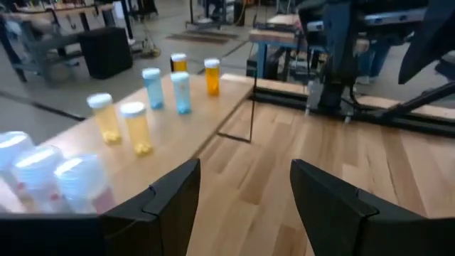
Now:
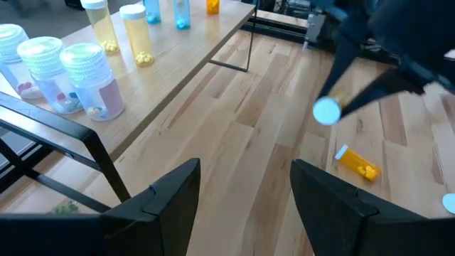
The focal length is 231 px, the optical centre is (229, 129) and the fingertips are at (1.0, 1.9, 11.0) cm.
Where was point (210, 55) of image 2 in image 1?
[210, 136]
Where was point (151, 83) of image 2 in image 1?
[147, 176]
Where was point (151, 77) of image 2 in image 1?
[148, 168]
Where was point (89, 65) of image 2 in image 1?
[82, 179]
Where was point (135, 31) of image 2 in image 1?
[134, 127]
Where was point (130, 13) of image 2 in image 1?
[129, 112]
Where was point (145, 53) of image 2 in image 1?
[144, 143]
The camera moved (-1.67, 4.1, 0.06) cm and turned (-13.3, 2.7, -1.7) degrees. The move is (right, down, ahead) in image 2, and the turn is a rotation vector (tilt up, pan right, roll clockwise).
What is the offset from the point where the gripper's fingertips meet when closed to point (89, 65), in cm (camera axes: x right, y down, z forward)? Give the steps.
In image 1: (82, 179)
Lens distortion: small
Without the rotation = (82, 179) rotated by (13.3, -2.7, 1.7) degrees = (69, 121)
Parallax in y = 121 - 65 = 56 px
Pixels from centre = 121 - 129 = -8 px
Depth = (focal length * move down - pixels from centre * move ahead) / parallax = (231 * 4.1 - (-8) * 0.06) / 56 = (947.1 - (-0.48)) / 56 = 947.58 / 56 = 16.9 cm
Right of the camera = (x - centre x) * depth / focal length = (89 - 229) * 16.9 / 231 = -10.2 cm
Down from the camera = (y - centre y) * depth / focal length = (65 - 129) * 16.9 / 231 = -4.7 cm
Offset = (right, down, depth) - fingertips = (-10.2, -4.7, 16.9) - (1.0, 1.9, 11.0) = (-11.2, -6.6, 5.9) cm
Is that point where the fingertips would close? no
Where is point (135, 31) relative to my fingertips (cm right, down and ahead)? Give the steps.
In image 1: (134, 127)
Lens distortion: small
Without the rotation = (134, 127) rotated by (13.3, -2.7, 1.7) degrees = (119, 68)
Parallax in y = 68 - 31 = 37 px
Pixels from centre = 68 - 129 = -61 px
Depth = (focal length * move down - pixels from centre * move ahead) / parallax = (231 * 4.1 - (-61) * 0.06) / 37 = (947.1 - (-3.66)) / 37 = 950.76 / 37 = 25.7 cm
Right of the camera = (x - centre x) * depth / focal length = (135 - 229) * 25.7 / 231 = -10.5 cm
Down from the camera = (y - centre y) * depth / focal length = (31 - 129) * 25.7 / 231 = -10.9 cm
Offset = (right, down, depth) - fingertips = (-10.5, -10.9, 25.7) - (1.0, 1.9, 11.0) = (-11.5, -12.8, 14.7) cm
Is that point where the fingertips would close? no
